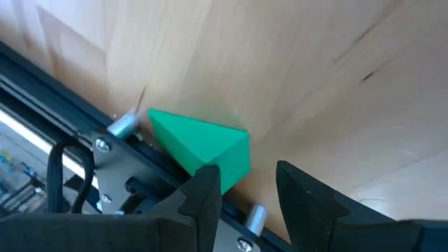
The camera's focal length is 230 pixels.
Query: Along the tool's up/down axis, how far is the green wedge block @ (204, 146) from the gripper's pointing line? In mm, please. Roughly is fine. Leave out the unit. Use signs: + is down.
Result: -10
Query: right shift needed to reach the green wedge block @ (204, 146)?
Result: no
